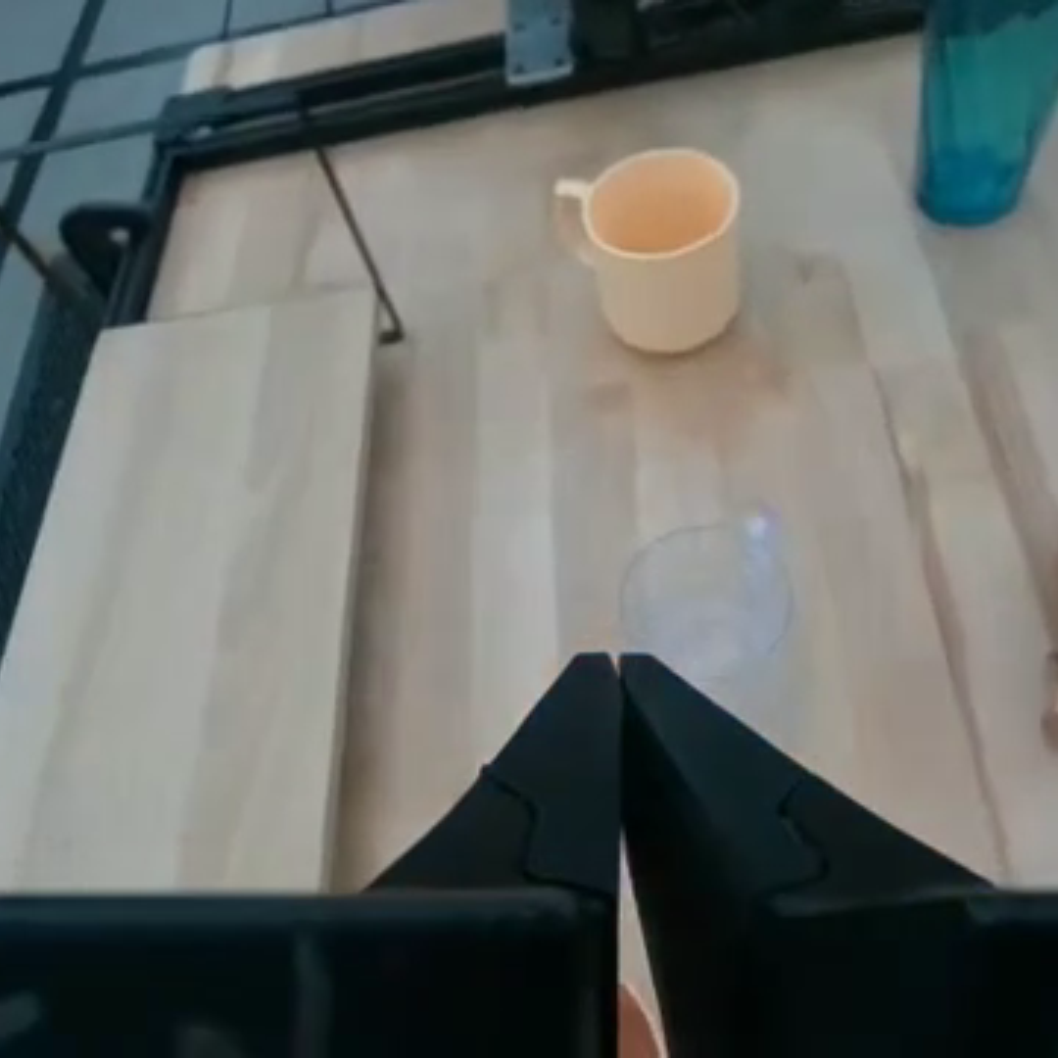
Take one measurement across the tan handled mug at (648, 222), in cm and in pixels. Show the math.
Real size ≈ 11.1 cm
Endpoints: (648, 151), (648, 351)
Apparent size = 351 − 151 = 200 px
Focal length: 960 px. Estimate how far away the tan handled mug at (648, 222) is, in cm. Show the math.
Distance from the camera = focal length × real size ÷ apparent size = 960 × 11.1 ÷ 200 = 53.3 cm
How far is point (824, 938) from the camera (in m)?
0.051
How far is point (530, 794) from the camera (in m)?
0.071
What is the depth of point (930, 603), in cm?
46.4
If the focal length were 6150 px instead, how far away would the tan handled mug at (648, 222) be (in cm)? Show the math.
Distance from the camera = focal length × real size ÷ apparent size = 6150 × 11.1 ÷ 200 = 341.3 cm
